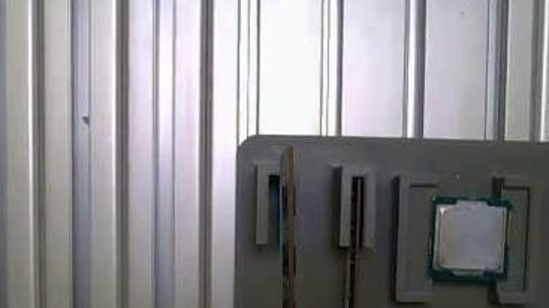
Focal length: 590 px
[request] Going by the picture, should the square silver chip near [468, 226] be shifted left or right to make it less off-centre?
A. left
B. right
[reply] A. left
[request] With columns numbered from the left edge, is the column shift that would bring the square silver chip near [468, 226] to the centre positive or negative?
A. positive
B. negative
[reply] B. negative
